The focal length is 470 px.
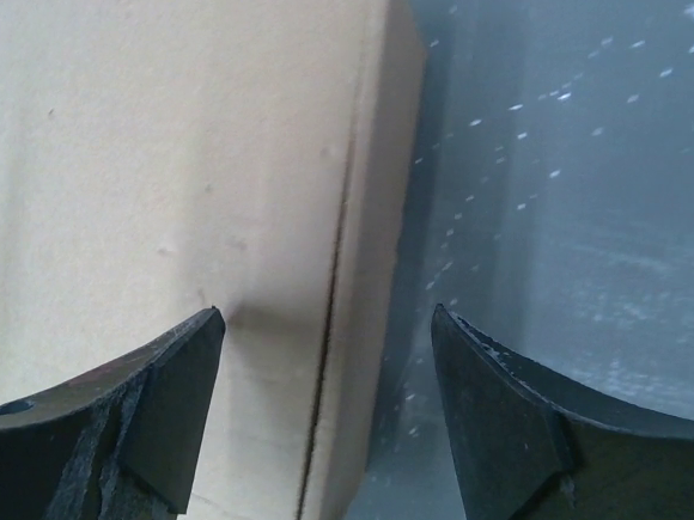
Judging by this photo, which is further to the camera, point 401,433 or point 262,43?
point 401,433

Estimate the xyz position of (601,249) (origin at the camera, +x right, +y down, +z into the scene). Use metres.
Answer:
(0.094, -0.004, 0.173)

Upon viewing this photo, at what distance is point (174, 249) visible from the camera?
160 millimetres

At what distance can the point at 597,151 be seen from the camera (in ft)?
0.57

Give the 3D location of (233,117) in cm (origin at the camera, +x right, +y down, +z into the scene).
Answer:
(-3.7, -4.7, 15.3)

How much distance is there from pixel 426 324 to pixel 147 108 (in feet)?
0.44

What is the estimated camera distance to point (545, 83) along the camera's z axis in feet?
0.59

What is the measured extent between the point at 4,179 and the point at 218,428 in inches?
5.42

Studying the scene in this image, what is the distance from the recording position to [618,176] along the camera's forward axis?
0.17 m

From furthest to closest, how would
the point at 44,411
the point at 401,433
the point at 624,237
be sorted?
the point at 401,433
the point at 624,237
the point at 44,411

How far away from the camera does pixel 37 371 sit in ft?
0.59

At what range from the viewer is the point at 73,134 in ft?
0.58

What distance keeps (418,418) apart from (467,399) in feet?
0.29

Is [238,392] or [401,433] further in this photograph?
[401,433]

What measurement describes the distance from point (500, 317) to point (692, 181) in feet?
0.27

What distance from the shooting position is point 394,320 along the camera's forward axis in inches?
7.83

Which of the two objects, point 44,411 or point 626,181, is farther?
point 626,181

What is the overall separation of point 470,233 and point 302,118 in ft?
0.28

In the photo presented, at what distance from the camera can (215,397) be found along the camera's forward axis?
0.15m

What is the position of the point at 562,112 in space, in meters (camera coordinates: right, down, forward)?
(0.082, -0.056, 0.177)

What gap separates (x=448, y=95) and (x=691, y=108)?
85mm

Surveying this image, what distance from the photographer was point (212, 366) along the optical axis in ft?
0.46

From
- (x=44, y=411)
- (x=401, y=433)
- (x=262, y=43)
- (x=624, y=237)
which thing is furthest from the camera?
(x=401, y=433)
